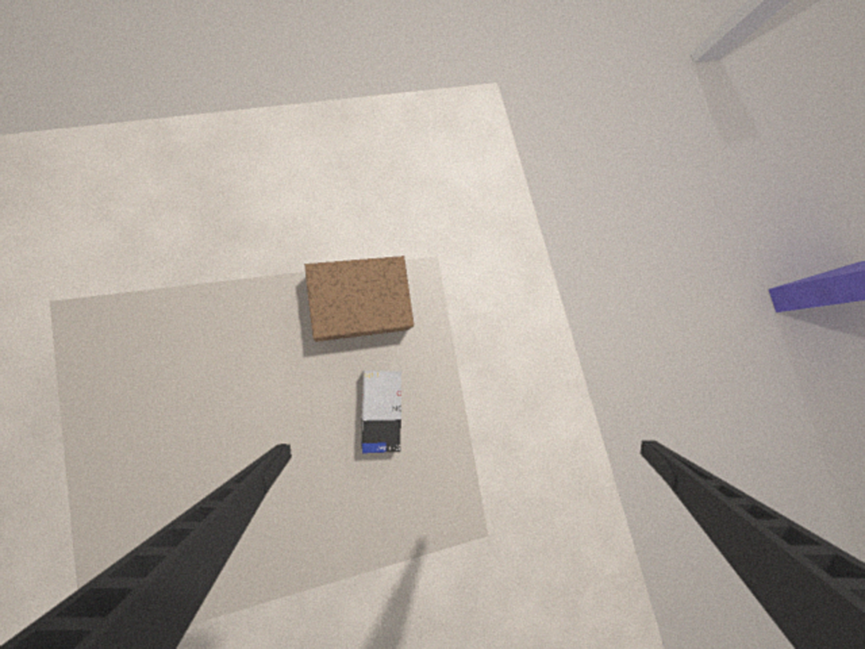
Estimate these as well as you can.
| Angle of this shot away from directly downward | 14° |
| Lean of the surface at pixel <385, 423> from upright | 90° |
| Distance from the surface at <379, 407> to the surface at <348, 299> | 2.9 inches |
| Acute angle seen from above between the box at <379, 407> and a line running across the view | 90° |
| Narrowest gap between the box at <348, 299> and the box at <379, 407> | 1.0 inches |
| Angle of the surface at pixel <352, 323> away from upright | 90° |
